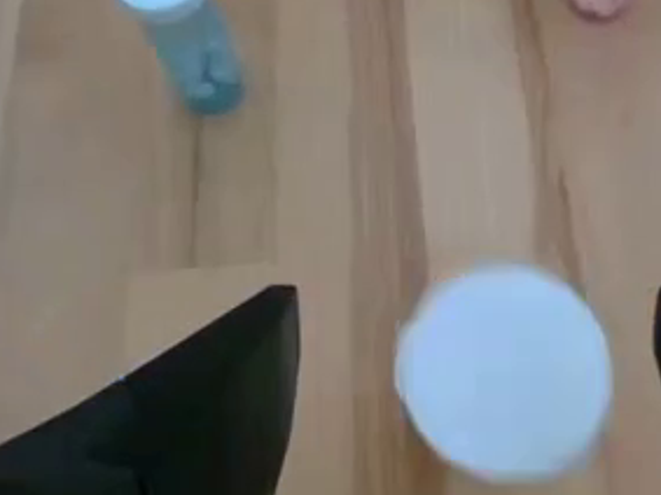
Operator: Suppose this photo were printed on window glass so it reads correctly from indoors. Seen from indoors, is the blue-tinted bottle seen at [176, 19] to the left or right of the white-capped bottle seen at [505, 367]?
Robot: Left
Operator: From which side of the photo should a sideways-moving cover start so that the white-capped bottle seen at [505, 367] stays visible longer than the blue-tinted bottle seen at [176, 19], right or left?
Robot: Left
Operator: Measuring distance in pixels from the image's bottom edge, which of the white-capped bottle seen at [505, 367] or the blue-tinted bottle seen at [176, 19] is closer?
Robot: The white-capped bottle
